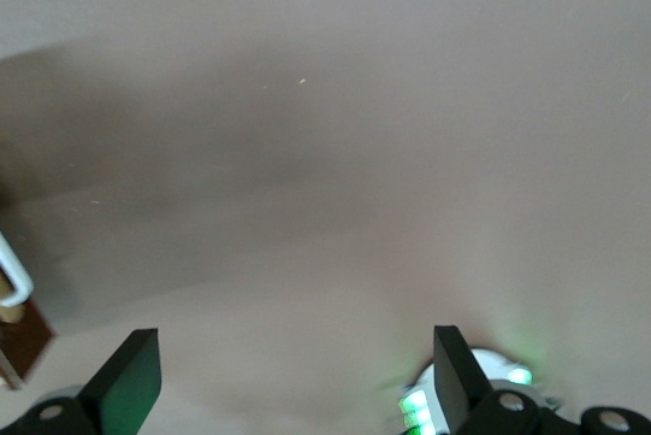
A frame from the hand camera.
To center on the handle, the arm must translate left.
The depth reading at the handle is 47 centimeters.
